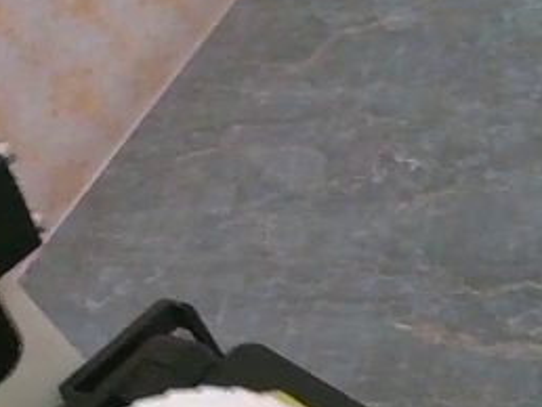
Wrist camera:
In this picture, how far from the camera is the spot at (x=480, y=133)? Answer in millimetres.

It's roughly 533 mm from the lens.

When you look at this picture and think about how far things are from the camera, which would you say is nearer, the spot at (x=297, y=173) or the spot at (x=9, y=405)?

That would be the spot at (x=9, y=405).

How far does the spot at (x=480, y=181) lie from the point of view of this shot? Answer in millimetres.

It's roughly 512 mm from the lens.

